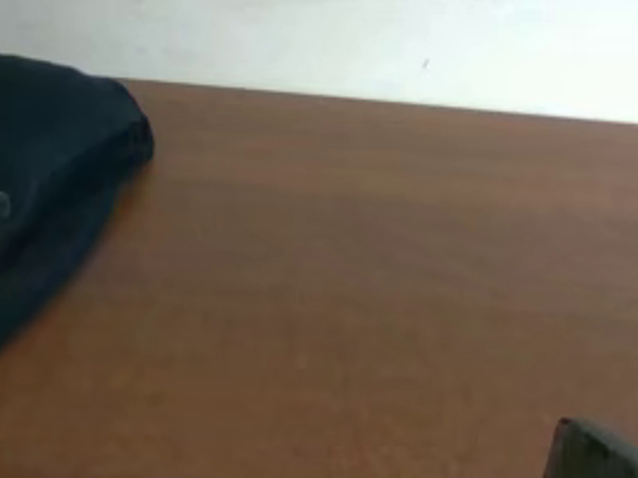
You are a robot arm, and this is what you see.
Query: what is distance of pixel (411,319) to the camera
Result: Around 41.0 cm.
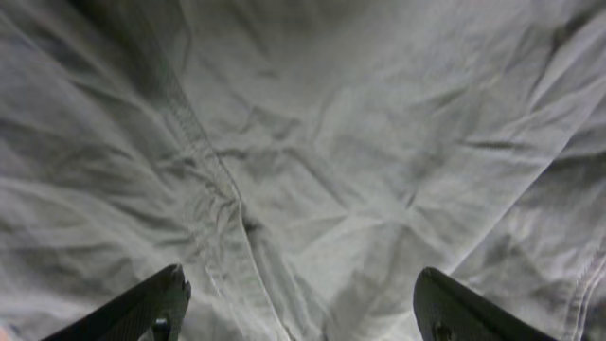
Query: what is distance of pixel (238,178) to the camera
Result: Around 18.2 cm.
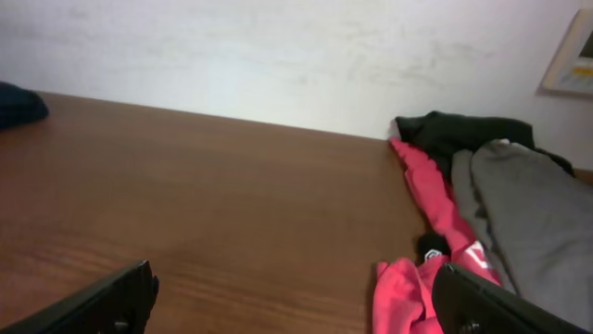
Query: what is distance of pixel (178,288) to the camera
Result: Around 27.9 cm.
